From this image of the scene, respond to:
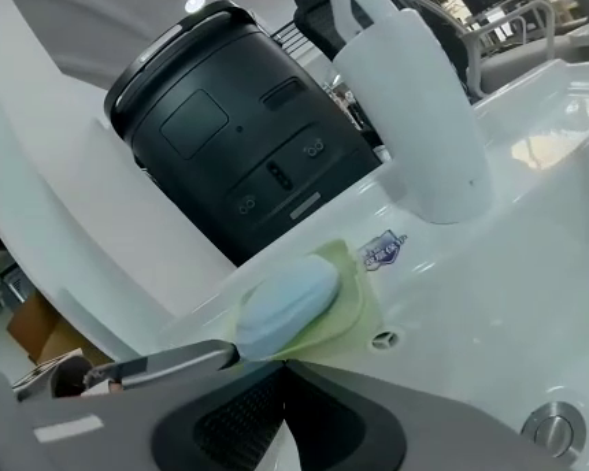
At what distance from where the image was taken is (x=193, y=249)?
17.23 inches

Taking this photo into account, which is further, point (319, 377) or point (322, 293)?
point (322, 293)

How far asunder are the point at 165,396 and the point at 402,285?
0.13 metres

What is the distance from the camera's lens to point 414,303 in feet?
0.36

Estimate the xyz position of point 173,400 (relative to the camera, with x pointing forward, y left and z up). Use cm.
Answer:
(5.2, 4.2, -5.6)

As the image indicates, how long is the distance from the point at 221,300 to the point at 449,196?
0.783ft

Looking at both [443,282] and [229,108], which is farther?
[229,108]

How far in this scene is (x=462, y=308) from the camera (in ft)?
0.34

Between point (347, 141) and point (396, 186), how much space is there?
1.453 feet

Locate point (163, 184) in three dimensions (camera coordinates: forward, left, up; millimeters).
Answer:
(517, 358, 150)

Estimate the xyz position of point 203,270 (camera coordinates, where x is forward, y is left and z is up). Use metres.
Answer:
(0.424, 0.198, -0.073)

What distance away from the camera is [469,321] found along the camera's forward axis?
105mm

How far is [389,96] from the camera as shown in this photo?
0.296 ft

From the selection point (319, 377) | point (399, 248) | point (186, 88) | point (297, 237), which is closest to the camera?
point (319, 377)

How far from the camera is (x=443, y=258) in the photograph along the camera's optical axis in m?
0.10

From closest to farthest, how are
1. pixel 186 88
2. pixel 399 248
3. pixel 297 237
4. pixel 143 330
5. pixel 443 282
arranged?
1. pixel 443 282
2. pixel 399 248
3. pixel 297 237
4. pixel 143 330
5. pixel 186 88

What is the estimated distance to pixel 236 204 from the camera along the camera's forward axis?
0.53m

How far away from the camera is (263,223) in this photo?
1.807 ft

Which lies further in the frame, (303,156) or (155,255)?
(303,156)

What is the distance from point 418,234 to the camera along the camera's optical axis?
0.401ft

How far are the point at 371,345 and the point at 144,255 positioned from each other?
1.224ft

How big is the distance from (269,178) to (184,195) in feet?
0.77

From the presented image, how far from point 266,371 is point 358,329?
0.07m
